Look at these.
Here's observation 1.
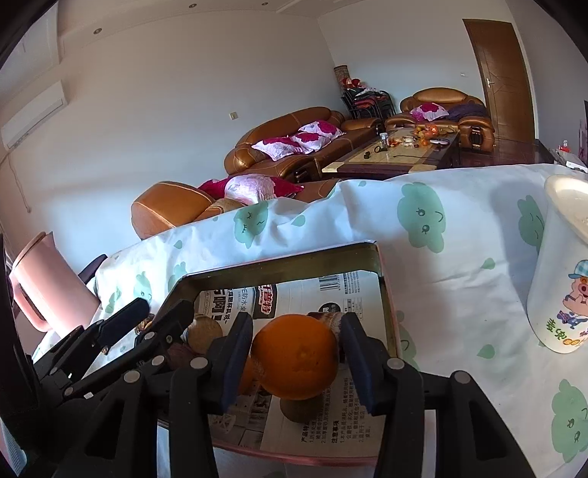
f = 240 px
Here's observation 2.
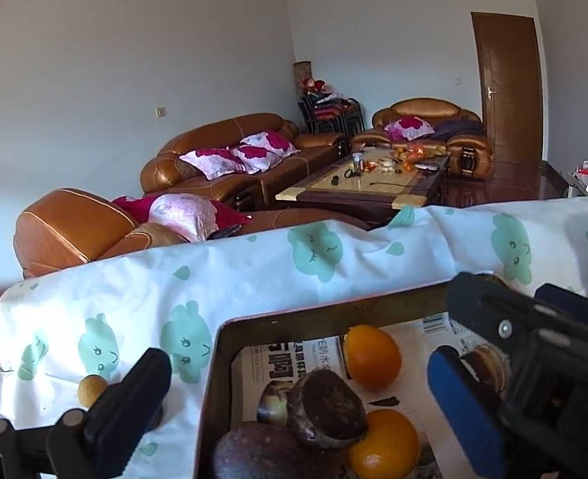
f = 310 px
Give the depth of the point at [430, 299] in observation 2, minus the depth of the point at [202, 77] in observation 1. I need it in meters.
-1.947

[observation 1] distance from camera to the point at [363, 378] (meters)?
0.069

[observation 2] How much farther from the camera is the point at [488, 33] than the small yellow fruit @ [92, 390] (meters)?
2.593

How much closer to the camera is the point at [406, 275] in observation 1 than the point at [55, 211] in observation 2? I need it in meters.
0.779

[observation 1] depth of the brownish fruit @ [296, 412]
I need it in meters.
0.109

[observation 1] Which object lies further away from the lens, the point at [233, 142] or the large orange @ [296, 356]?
point at [233, 142]

